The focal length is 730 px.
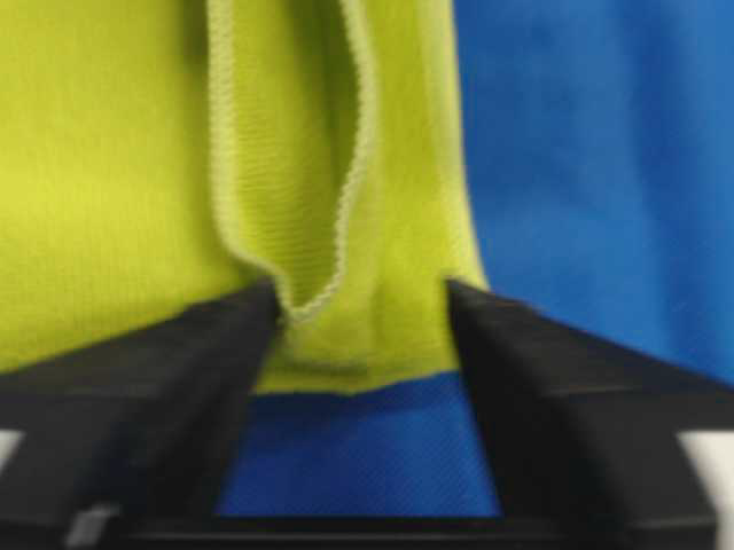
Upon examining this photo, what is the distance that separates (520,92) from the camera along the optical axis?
0.20m

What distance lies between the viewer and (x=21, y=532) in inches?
3.30

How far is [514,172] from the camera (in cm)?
19.3

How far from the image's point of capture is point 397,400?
0.18 meters

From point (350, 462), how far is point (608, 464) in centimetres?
9.8

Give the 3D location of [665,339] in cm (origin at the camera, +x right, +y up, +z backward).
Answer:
(7.7, -1.7, -18.0)

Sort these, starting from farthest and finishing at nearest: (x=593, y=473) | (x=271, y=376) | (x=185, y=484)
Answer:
1. (x=271, y=376)
2. (x=185, y=484)
3. (x=593, y=473)

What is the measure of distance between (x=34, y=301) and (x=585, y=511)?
135 mm

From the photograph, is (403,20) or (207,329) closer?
(207,329)

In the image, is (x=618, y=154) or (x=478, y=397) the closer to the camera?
(x=478, y=397)

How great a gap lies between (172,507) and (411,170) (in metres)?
0.10

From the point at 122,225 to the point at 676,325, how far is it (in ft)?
0.45

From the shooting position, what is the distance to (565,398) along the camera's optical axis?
9.3cm

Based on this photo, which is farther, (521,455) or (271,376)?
(271,376)

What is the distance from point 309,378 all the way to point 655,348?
0.09 m

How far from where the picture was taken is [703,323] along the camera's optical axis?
18.0 cm

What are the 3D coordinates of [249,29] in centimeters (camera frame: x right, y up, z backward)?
(-2.5, 5.9, -17.8)

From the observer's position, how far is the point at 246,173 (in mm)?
172

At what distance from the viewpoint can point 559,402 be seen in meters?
0.09

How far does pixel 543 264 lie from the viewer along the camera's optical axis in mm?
186

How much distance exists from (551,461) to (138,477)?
0.05 m

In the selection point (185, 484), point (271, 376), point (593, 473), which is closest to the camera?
point (593, 473)

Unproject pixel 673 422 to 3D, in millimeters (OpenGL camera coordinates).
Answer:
(39, -19, -89)
